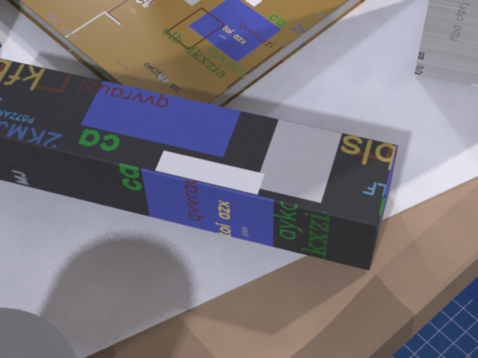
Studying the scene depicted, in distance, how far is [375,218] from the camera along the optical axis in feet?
1.21

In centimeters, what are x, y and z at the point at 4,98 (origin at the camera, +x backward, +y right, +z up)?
(-41.0, -10.5, 3.6)

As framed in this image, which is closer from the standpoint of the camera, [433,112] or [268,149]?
[268,149]

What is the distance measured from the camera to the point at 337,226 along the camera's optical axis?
0.38 metres

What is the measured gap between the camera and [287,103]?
0.45 meters

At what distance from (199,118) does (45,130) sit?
0.07m

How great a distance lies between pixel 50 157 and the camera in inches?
15.73

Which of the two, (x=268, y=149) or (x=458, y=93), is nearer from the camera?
(x=268, y=149)

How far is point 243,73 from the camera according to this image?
451 millimetres

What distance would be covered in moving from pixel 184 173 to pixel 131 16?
0.13 m

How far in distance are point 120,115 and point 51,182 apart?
4.6 centimetres

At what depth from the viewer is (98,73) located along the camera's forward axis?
1.531 feet

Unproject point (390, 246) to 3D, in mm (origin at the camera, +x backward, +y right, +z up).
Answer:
(-405, 67, -30)

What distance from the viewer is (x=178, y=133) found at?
1.302ft

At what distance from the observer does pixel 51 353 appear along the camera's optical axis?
0.936ft

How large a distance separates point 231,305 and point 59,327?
73 millimetres

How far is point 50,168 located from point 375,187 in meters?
0.14

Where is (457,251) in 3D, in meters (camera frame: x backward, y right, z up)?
(-0.403, 0.096, -0.032)

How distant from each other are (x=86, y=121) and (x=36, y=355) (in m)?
0.14

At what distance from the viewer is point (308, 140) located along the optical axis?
393mm
